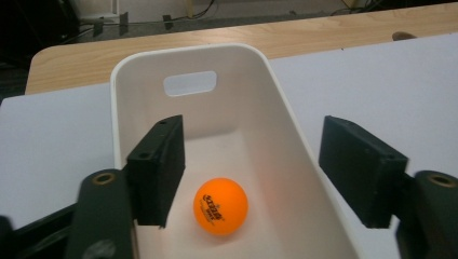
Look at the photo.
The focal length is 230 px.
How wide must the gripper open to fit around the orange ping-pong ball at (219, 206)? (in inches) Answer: approx. 1.6 inches
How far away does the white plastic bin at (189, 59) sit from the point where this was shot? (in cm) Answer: approx. 16.3 centimetres
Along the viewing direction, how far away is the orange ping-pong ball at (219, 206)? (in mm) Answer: approx. 168 millimetres
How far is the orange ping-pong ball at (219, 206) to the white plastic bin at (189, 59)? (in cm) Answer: approx. 10.6 centimetres
